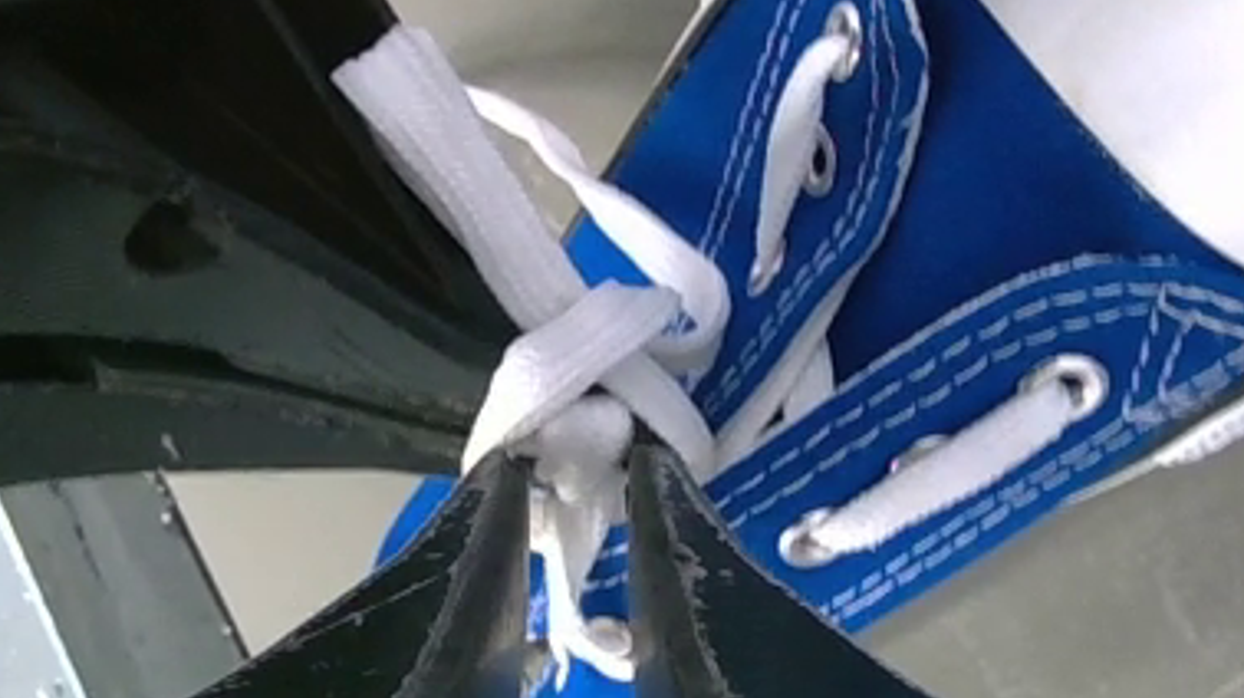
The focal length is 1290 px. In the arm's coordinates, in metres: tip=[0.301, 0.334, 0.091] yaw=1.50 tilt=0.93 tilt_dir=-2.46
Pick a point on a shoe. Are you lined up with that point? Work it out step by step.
Shoe: pixel (1123, 74)
Spot straight below the gripper: (591, 469)
Offset right in the picture ≈ 0.047 m
Offset up in the picture ≈ 0.047 m
Picture right, in the arm's axes = (cos(yaw), sin(yaw)) = (cos(1.50), sin(1.50)) = (0.071, 0.997)
Picture up, in the arm's axes = (-sin(yaw), cos(yaw)) = (-0.997, 0.071)
Move = offset right * picture right + offset up * picture up = 0.047 * (0.071, 0.997) + 0.047 * (-0.997, 0.071) = (-0.044, 0.050) m
Goal = tip + move = (0.301, 0.334) + (-0.044, 0.050) = (0.257, 0.384) m
Distance to move = sqrt((-0.044)^2 + 0.050^2) = 0.067 m
Lined up (within 0.02 m)? 0.067 >= 0.02, so no
